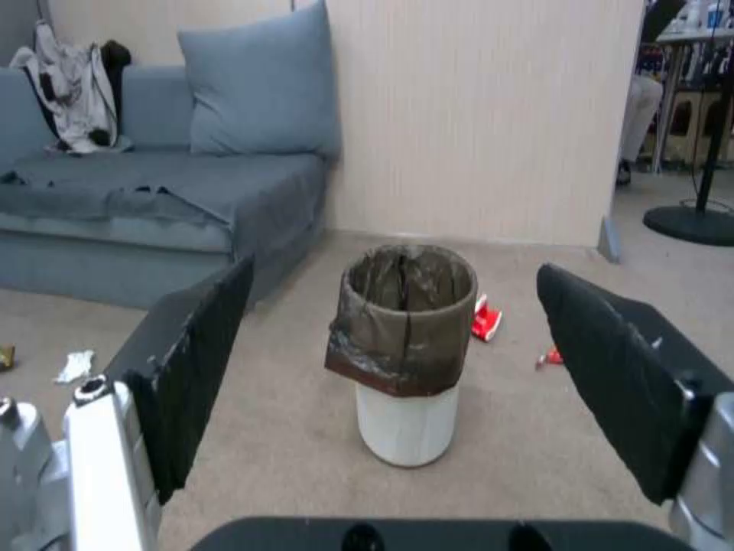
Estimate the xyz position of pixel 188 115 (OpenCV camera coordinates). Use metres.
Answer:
(-0.806, -0.549, 1.681)

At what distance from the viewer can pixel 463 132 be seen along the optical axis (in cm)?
155.6

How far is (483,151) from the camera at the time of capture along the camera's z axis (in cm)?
155.5

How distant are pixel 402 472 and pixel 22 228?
1.364 metres

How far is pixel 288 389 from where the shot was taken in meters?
0.893

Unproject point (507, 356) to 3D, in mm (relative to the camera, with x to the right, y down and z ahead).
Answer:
(376, 158, 984)

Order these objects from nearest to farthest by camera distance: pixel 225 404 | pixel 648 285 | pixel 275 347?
pixel 225 404 → pixel 275 347 → pixel 648 285

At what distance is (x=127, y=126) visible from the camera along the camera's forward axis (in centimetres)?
176.7

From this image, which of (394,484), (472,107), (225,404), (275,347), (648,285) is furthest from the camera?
(472,107)

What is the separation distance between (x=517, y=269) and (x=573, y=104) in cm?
53.4

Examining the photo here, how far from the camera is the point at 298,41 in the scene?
1.503 m

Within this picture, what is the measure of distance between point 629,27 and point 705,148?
8.274 ft

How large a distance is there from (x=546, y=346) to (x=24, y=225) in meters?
1.647

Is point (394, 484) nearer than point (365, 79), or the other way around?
point (394, 484)

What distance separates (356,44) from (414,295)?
107.8cm

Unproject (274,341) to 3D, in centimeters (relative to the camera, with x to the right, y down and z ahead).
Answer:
(-26.0, 13.7, 105.5)

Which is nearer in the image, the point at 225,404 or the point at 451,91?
the point at 225,404

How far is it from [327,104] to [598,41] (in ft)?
3.442

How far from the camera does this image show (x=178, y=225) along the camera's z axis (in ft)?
3.459

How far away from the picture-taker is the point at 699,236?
159.1cm

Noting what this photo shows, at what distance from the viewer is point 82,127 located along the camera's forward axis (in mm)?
1712

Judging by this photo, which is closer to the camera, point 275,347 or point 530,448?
point 530,448

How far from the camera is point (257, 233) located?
1110mm
